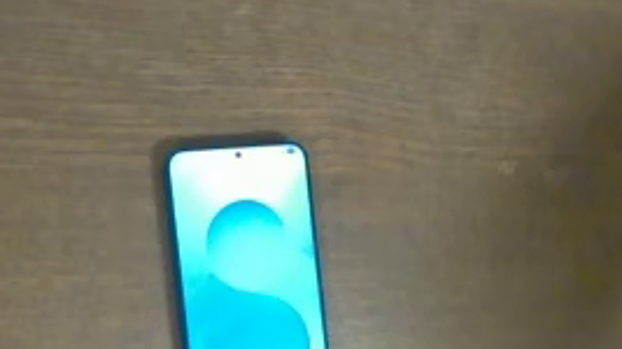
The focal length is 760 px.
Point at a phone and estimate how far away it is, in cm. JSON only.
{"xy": [243, 226], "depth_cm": 38.1}
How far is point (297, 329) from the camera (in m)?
0.389
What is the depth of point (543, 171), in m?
0.462
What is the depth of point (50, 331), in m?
0.356
